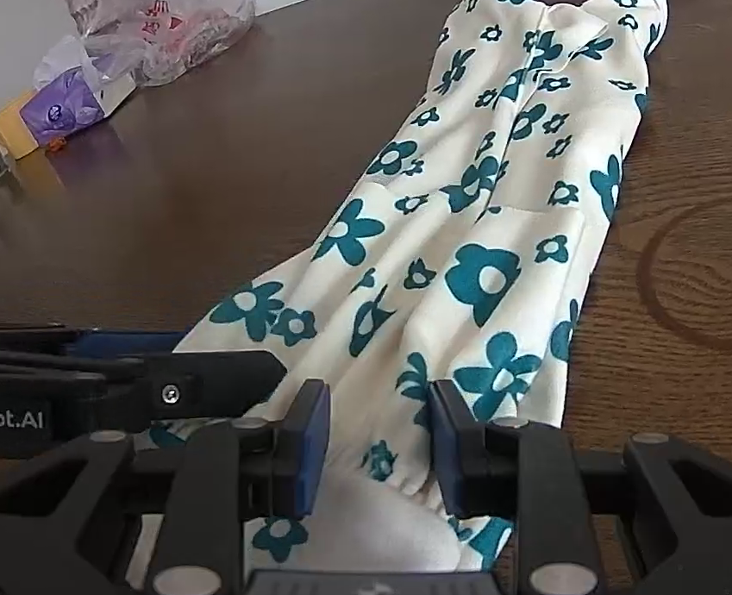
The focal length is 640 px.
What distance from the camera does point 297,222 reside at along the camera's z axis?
13.72 inches

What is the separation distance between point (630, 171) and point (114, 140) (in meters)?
0.59

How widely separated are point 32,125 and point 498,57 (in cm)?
72.0

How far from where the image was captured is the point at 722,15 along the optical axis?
0.34 meters

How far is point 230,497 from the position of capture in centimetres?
7.7

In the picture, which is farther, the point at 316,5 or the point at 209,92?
the point at 316,5

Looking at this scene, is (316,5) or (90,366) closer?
(90,366)

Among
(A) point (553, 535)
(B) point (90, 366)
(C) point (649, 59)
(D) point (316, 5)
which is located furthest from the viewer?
(D) point (316, 5)

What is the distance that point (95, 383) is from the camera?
0.15 meters

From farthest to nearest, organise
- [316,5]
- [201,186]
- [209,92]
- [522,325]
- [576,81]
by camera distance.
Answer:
[316,5], [209,92], [201,186], [576,81], [522,325]

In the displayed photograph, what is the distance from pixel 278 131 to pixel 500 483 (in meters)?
0.41

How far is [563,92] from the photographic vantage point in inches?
11.16

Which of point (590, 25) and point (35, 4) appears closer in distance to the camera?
point (590, 25)

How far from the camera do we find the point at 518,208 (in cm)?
23.8

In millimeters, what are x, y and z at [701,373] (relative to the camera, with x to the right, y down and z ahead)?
(101, 25, 176)

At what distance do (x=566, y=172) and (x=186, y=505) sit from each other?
0.20 m

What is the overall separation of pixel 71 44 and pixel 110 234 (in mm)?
467

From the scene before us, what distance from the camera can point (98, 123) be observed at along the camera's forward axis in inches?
30.75

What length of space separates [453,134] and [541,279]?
0.14m

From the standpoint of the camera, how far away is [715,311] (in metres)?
0.19

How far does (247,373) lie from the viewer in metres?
0.20

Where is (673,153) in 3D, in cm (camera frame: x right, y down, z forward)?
(13.8, -6.2, 26.0)

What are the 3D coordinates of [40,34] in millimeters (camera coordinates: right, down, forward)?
(-737, -573, 1230)
